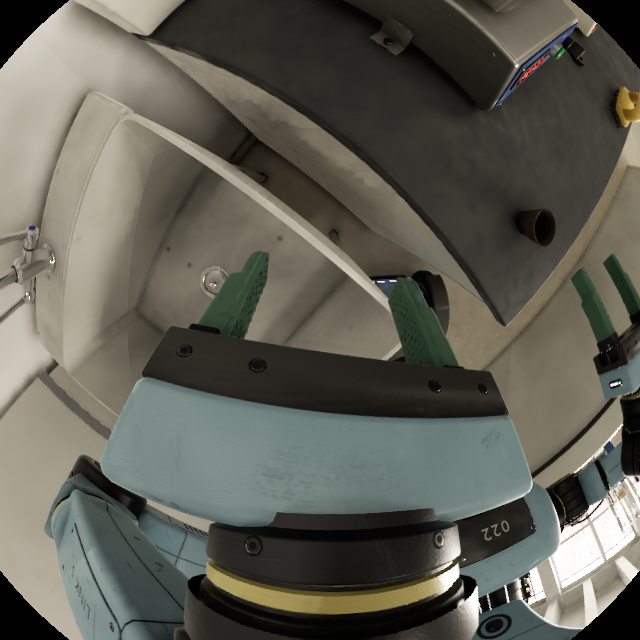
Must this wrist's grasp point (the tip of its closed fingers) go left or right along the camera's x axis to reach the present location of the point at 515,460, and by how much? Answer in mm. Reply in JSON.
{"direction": "right", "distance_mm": 48}

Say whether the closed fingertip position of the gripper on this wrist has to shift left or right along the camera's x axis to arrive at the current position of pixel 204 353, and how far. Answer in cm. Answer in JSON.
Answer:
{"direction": "left", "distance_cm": 3.8}

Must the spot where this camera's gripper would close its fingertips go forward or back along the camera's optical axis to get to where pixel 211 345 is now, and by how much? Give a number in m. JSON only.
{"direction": "back", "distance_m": 0.088}

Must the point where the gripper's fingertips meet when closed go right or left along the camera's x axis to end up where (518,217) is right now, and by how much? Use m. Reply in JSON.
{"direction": "right", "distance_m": 0.241}

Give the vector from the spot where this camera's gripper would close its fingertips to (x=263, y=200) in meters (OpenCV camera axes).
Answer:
(-0.065, -0.095, 0.073)

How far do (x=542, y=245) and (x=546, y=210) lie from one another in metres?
0.04

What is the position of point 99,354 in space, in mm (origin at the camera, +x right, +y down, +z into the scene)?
(-561, 88, 441)

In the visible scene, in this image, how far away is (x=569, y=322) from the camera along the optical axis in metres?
0.98

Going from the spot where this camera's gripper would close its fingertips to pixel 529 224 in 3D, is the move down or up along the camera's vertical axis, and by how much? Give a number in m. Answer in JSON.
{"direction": "up", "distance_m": 0.084}

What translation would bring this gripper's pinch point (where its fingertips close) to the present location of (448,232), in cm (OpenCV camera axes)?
(13.7, -7.2, 8.8)

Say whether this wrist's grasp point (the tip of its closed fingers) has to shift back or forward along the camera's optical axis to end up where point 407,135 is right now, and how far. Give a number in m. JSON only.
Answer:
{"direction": "forward", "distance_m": 0.040}

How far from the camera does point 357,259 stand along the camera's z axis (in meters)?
1.11

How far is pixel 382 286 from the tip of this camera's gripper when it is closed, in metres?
0.83

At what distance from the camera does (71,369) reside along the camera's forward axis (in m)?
0.35

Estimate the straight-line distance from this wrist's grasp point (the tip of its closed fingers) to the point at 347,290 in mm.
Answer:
393

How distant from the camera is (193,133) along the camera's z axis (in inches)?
18.84

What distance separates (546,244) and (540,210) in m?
0.04

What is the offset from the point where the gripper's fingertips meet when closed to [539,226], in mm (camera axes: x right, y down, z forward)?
(274, -93, 57)

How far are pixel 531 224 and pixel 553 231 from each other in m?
0.04

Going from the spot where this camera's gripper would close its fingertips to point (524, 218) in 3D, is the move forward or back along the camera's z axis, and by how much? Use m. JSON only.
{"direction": "forward", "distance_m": 0.054}
